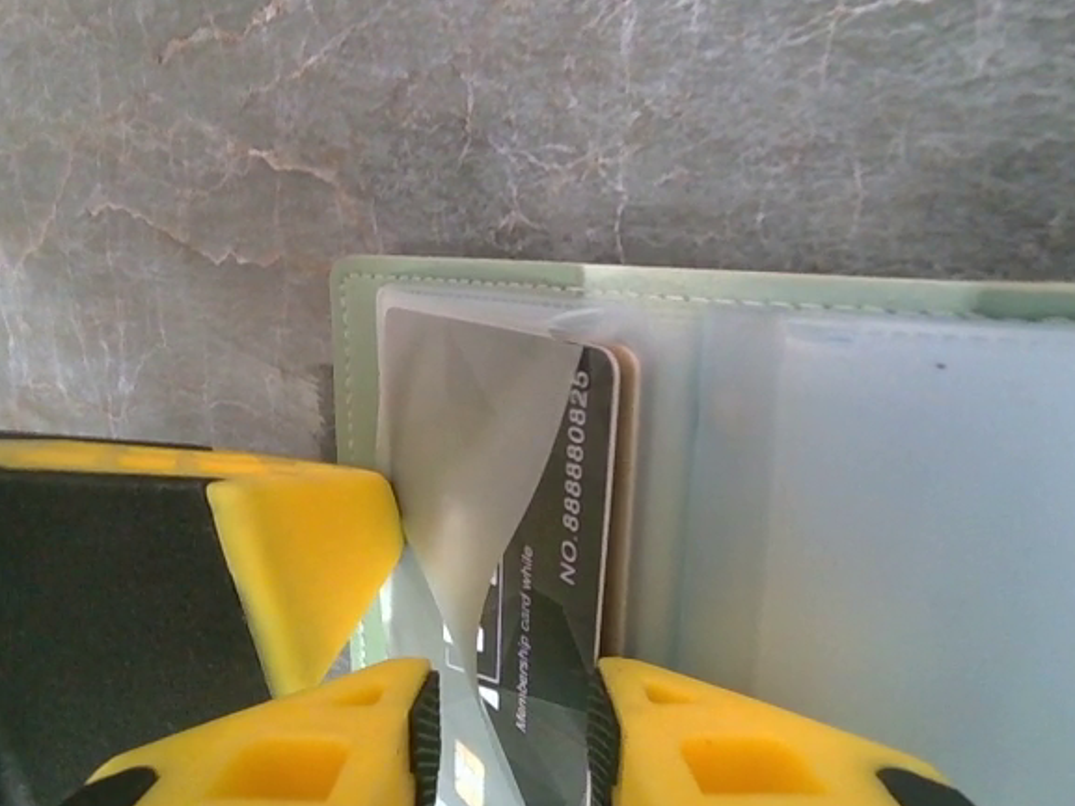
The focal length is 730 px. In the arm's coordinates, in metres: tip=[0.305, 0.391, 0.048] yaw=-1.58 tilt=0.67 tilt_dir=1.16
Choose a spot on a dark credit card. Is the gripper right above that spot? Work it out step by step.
Dark credit card: at (550, 477)
Spot straight below the gripper: (566, 645)
Offset right in the image ≈ -0.004 m
Offset up in the image ≈ 0.024 m
Image right, in the arm's axes = (cos(yaw), sin(yaw)) = (cos(-1.58), sin(-1.58)) = (-0.009, -1.000)
Image up, in the arm's axes = (-sin(yaw), cos(yaw)) = (1.000, -0.009)
Move = offset right × image right + offset up × image up = -0.004 × (-0.009, -1.000) + 0.024 × (1.000, -0.009) = (0.024, 0.004) m
Goal = tip + move = (0.305, 0.391) + (0.024, 0.004) = (0.329, 0.395) m
Distance to move = √(0.024² + 0.004²) = 0.024 m
Lined up (within 0.02 m)? 0.024 ≥ 0.02, so no
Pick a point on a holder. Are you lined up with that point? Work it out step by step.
Holder: at (466, 272)
Spot straight below the gripper: (566, 645)
Offset right in the image ≈ -0.027 m
Offset up in the image ≈ 0.052 m
Image right, in the arm's axes = (cos(yaw), sin(yaw)) = (cos(-1.58), sin(-1.58)) = (-0.009, -1.000)
Image up, in the arm's axes = (-sin(yaw), cos(yaw)) = (1.000, -0.009)
Move = offset right × image right + offset up × image up = -0.027 × (-0.009, -1.000) + 0.052 × (1.000, -0.009) = (0.052, 0.027) m
Goal = tip + move = (0.305, 0.391) + (0.052, 0.027) = (0.357, 0.418) m
Distance to move = √(0.052² + 0.027²) = 0.059 m
Lined up (within 0.02 m)? 0.059 ≥ 0.02, so no
